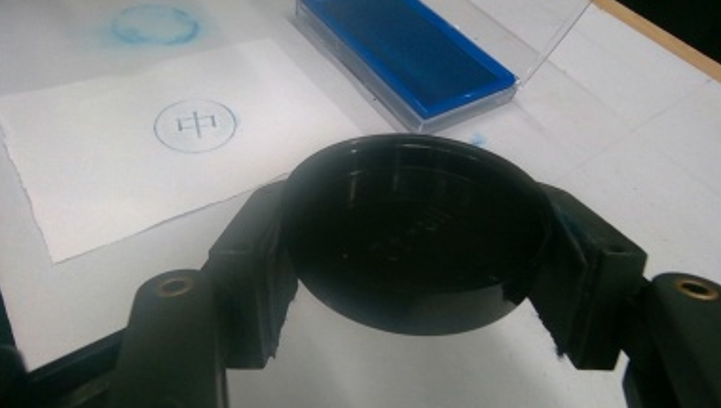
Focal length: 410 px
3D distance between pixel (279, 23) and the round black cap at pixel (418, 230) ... 244 millimetres
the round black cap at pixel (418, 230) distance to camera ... 86 millimetres
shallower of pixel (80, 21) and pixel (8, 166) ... pixel (8, 166)
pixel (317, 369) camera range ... 151 millimetres
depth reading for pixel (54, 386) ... 59 millimetres
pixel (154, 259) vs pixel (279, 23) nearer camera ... pixel (154, 259)
